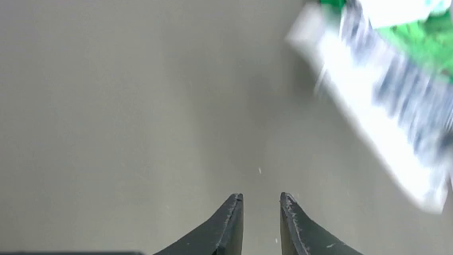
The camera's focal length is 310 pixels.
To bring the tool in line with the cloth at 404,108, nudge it right.
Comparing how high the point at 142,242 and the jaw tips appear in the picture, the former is lower.
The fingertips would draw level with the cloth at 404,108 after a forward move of 11.7 cm.
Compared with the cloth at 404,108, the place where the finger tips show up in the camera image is lower.
